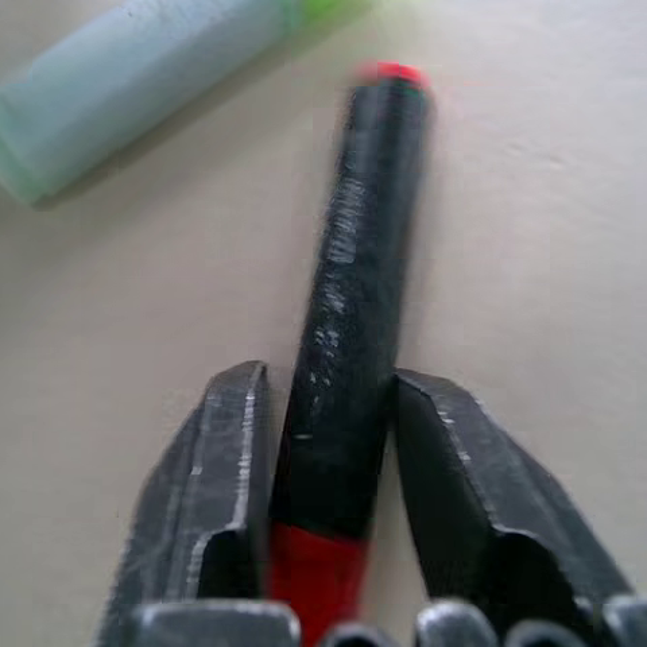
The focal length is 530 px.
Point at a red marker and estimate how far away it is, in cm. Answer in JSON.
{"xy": [351, 295], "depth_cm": 9.2}
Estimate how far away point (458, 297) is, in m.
0.104
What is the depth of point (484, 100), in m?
0.114
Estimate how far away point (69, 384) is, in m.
0.106
